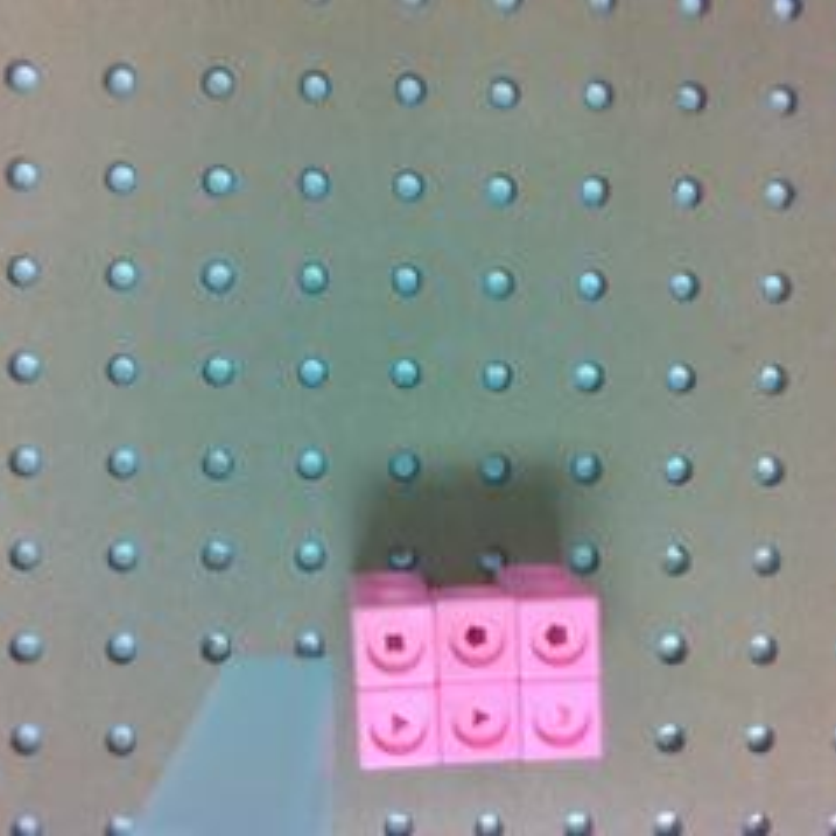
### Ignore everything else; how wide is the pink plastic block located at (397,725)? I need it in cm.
1.8 cm.

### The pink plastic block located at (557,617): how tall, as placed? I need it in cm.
4.3 cm.

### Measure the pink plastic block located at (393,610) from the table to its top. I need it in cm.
4.3 cm.

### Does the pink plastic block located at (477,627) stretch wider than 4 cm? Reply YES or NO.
NO.

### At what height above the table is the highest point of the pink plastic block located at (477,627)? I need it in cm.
4.3 cm.

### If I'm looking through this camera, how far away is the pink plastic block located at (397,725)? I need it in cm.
25.7 cm.

